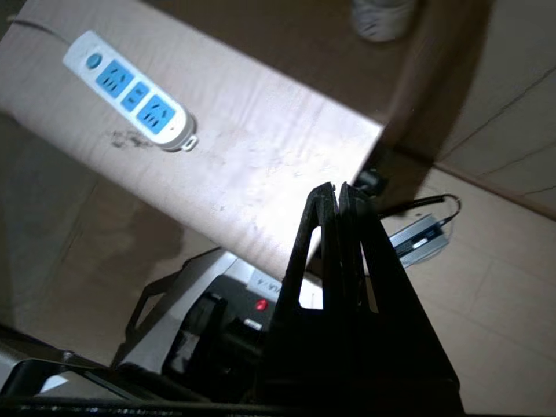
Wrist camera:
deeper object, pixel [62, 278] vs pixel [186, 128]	pixel [62, 278]
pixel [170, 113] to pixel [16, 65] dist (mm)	238
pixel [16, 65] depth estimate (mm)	501
